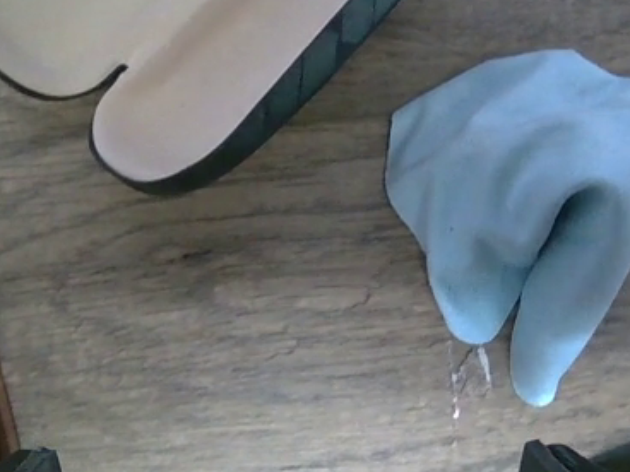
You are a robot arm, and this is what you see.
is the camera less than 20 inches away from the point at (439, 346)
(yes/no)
yes
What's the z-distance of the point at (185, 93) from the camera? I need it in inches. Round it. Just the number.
7
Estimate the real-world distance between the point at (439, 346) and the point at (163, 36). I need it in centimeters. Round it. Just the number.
12
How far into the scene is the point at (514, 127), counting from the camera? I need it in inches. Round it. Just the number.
7
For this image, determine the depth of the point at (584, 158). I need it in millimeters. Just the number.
169
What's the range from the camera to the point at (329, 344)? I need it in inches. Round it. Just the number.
8
